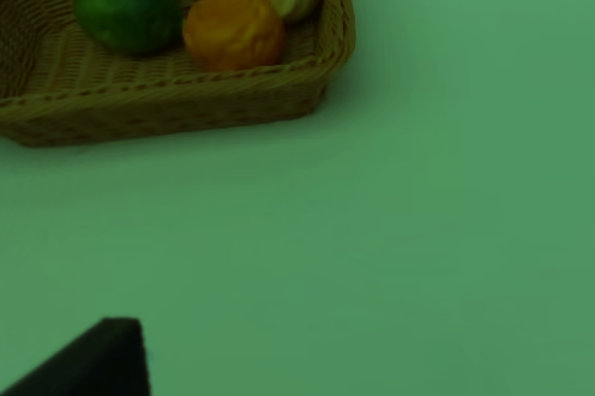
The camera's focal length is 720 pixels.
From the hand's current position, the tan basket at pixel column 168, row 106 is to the left.
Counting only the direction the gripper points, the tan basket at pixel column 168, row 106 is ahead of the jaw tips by 383 mm.
